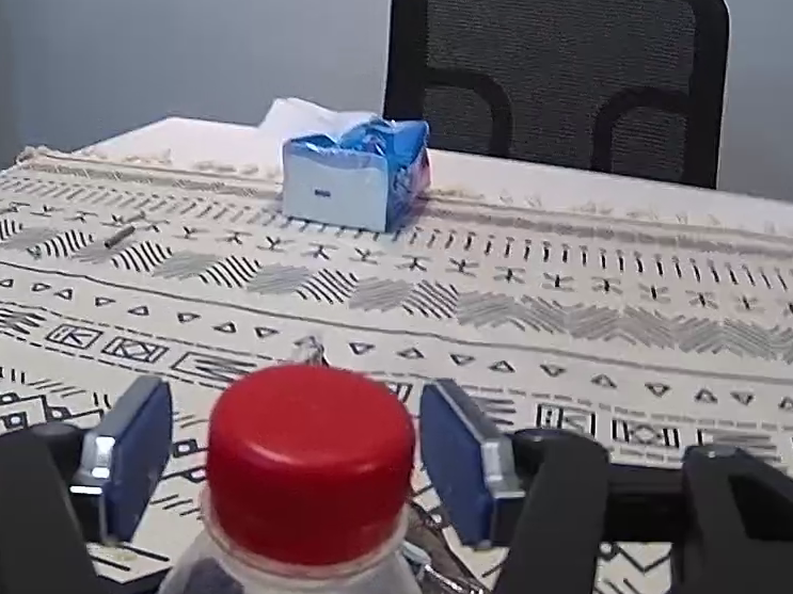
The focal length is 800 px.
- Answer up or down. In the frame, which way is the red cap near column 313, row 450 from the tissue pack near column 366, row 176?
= down
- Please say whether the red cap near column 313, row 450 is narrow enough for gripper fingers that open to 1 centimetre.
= no
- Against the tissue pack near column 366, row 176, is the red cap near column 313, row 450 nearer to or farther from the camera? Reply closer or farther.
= closer
